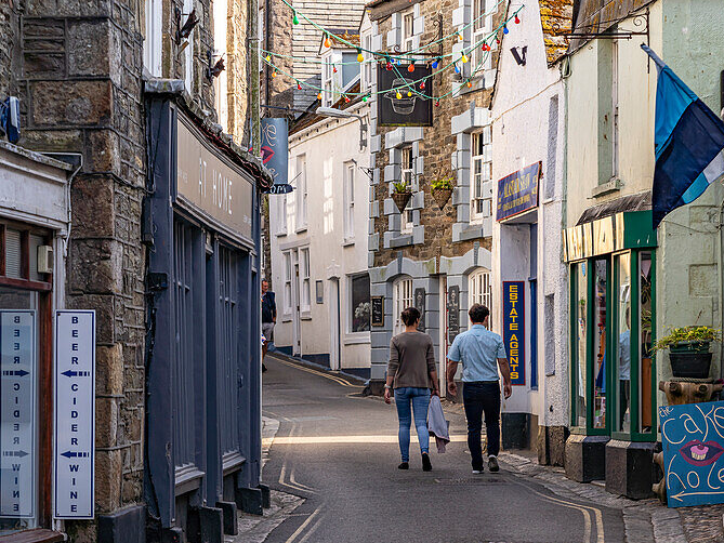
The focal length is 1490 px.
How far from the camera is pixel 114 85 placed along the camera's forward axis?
10850mm

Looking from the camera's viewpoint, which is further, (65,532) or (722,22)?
(722,22)

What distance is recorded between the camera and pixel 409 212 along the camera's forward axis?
34.7 meters

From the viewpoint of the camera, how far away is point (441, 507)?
15.0 meters

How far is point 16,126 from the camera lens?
1047 cm

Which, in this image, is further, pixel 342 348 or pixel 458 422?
pixel 342 348

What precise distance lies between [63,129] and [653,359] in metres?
7.61

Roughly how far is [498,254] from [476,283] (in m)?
7.22

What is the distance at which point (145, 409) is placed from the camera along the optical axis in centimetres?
1188

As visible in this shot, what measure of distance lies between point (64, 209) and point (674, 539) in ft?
18.6

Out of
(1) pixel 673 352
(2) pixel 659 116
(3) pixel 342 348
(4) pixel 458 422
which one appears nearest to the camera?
(2) pixel 659 116

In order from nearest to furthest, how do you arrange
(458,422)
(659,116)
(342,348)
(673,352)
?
(659,116) → (673,352) → (458,422) → (342,348)

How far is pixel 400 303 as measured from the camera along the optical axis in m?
35.5

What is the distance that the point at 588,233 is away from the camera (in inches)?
714

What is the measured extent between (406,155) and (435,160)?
2156 mm

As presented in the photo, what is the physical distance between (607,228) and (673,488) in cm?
416

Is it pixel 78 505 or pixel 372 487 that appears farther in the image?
pixel 372 487

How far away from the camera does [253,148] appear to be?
20.3 m

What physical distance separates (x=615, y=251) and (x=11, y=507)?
872 centimetres

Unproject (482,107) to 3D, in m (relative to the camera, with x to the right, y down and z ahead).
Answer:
(2.43, -3.32, 30.20)

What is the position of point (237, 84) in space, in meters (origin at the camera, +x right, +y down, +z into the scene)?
(-1.57, -2.35, 18.73)

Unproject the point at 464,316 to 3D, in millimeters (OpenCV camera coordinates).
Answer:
(2173, 949, 31574)

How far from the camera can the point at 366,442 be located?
2206 centimetres
